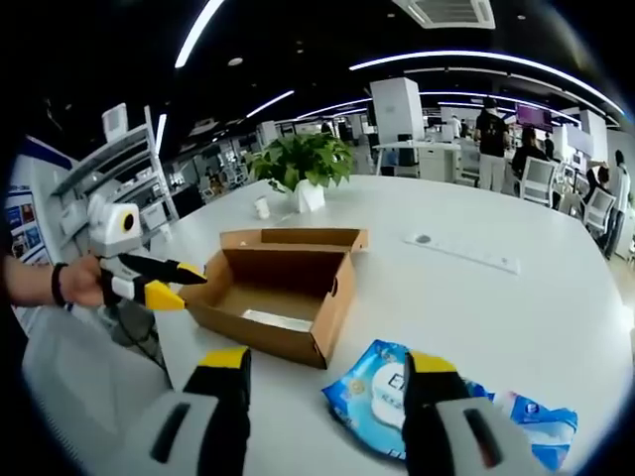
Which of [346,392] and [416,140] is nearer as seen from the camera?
[346,392]

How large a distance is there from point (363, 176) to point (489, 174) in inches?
79.17

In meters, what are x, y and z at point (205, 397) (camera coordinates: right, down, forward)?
(-0.044, 0.052, 0.054)

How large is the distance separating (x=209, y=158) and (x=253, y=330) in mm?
6326

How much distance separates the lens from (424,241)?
466mm

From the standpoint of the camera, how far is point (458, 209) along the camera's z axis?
23.09 inches

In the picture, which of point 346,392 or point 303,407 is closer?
point 346,392

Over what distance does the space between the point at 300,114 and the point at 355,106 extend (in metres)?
1.657

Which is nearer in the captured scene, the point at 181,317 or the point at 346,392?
the point at 346,392

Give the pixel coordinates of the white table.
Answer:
(517,297)

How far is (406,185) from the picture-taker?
87.3 centimetres

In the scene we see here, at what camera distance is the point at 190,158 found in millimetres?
4537

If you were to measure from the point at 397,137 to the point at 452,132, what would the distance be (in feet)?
4.933

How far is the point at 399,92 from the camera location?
3.862m

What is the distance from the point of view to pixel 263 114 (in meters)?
4.947

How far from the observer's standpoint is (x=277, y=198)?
3.458 feet

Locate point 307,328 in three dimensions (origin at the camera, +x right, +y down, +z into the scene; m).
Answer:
(-0.024, 0.089, 0.241)

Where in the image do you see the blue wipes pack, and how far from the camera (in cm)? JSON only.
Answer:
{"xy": [397, 397], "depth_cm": 16.8}

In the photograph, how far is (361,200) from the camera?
0.784m
